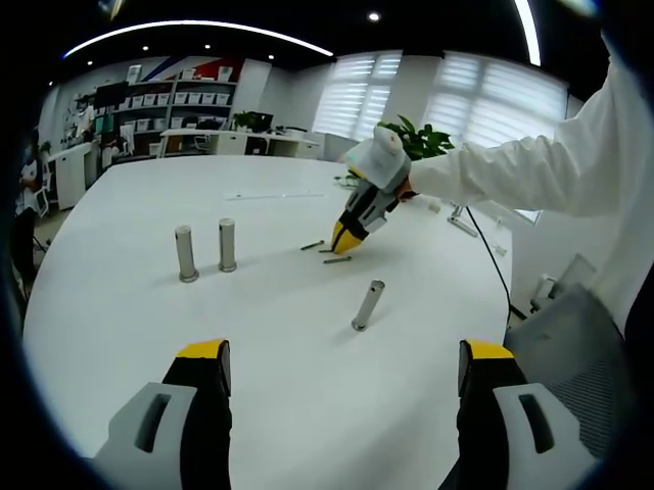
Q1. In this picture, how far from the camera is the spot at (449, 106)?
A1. roughly 196 centimeters

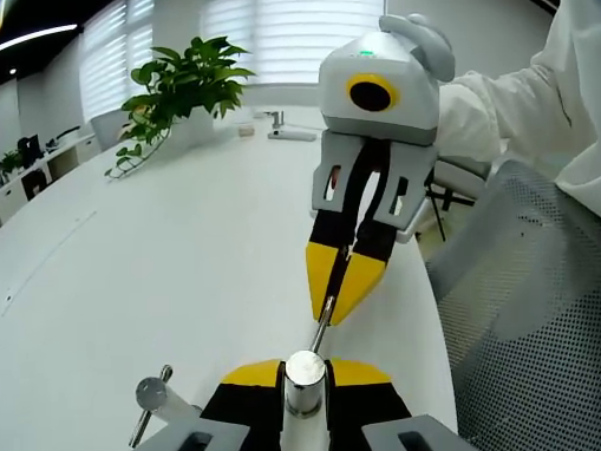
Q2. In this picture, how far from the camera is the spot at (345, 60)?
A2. roughly 11 centimeters

